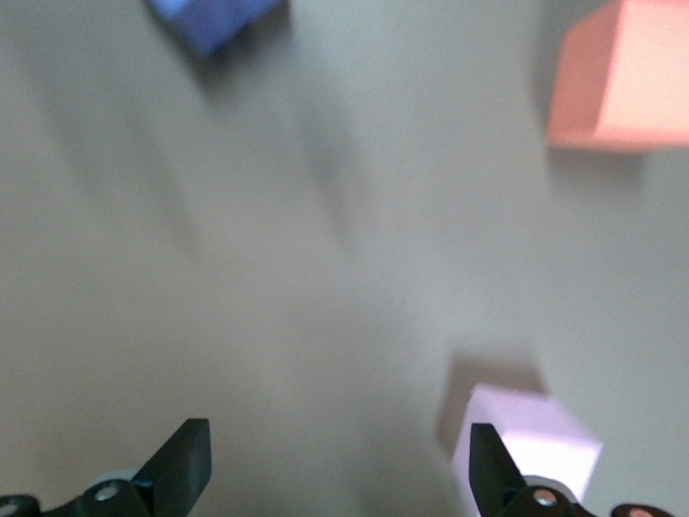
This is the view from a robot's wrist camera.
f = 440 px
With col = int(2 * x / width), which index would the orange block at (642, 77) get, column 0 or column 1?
column 1
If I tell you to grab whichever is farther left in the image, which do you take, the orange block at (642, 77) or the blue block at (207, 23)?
the blue block
